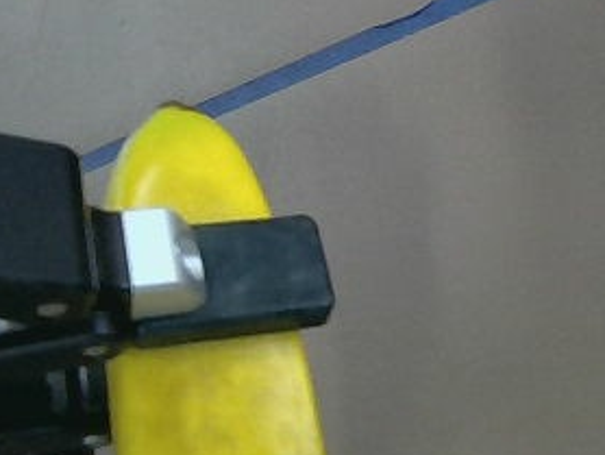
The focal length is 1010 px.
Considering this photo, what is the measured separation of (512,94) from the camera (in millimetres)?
347

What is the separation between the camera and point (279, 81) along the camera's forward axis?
426 millimetres

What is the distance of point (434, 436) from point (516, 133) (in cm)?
10.9

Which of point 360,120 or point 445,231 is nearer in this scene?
point 445,231

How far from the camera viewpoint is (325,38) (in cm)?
41.3

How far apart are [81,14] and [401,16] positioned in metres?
0.211

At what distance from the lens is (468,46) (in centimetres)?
36.3

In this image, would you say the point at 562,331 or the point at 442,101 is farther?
the point at 442,101

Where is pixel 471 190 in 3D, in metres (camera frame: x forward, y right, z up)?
(0.353, 0.060, 0.013)

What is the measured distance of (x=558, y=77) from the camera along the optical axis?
1.103ft

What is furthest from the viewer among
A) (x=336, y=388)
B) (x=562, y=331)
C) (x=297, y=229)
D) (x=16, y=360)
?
(x=336, y=388)

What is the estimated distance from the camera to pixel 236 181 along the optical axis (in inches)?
8.86

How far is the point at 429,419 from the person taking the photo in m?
0.350

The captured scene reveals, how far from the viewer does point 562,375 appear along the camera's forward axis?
318 mm

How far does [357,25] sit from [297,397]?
242 millimetres

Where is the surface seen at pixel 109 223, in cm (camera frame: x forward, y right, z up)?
(17.7, -3.3, 0.1)

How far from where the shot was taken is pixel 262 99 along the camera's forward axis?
1.416 ft

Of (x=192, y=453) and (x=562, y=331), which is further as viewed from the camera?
(x=562, y=331)

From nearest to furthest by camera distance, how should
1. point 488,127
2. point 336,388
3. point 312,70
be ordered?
point 488,127 → point 336,388 → point 312,70

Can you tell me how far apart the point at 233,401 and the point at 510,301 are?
0.170 metres

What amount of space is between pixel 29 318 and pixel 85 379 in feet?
0.125

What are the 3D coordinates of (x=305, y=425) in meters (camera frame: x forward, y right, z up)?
(0.187, 0.001, -0.037)
